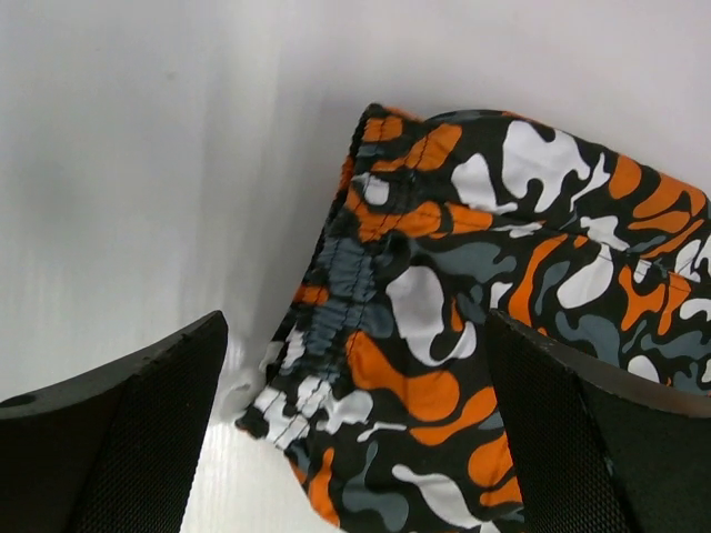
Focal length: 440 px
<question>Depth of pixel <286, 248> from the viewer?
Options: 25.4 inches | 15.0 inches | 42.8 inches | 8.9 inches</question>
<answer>8.9 inches</answer>
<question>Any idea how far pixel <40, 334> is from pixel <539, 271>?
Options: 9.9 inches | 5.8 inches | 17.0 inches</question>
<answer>9.9 inches</answer>
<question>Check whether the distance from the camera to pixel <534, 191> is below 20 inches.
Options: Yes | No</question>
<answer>Yes</answer>
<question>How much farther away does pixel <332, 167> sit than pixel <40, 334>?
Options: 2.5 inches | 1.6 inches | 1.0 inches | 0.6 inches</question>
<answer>1.6 inches</answer>
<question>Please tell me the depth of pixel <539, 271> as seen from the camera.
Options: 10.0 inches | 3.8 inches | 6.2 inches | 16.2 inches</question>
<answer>10.0 inches</answer>
